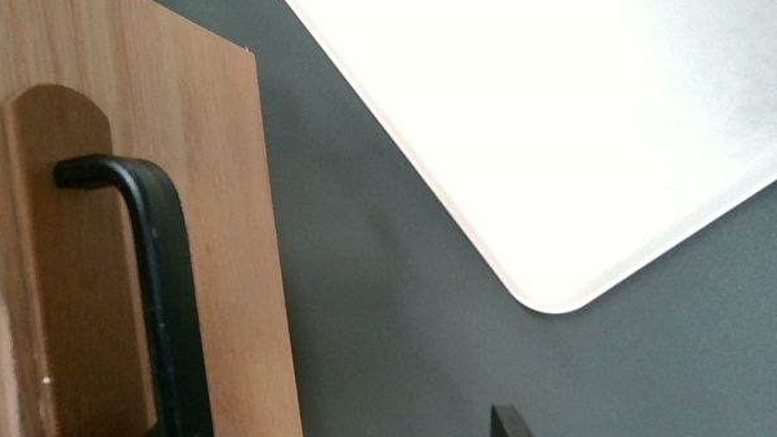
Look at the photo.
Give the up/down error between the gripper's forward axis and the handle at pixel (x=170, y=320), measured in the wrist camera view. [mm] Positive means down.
-39

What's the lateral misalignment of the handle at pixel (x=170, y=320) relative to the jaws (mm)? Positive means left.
37

